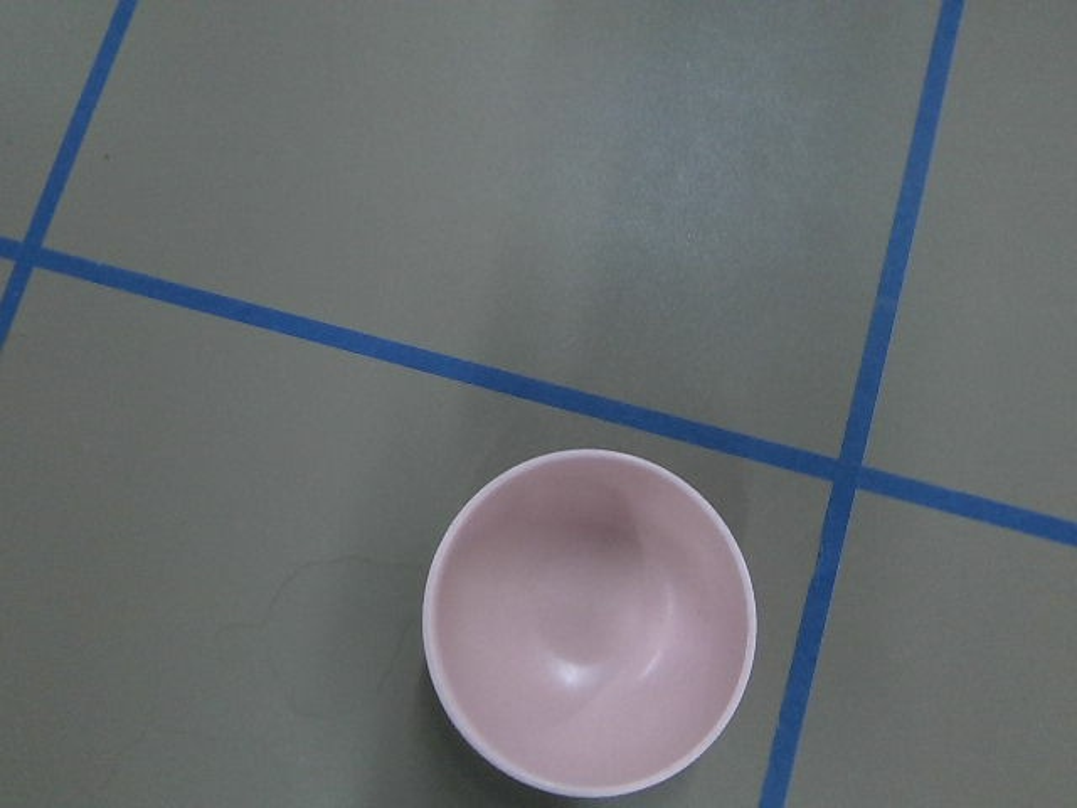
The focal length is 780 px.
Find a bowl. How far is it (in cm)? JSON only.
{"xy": [589, 605], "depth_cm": 34.2}
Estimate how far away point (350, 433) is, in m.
0.358
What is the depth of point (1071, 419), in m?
0.338
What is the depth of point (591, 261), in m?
0.362
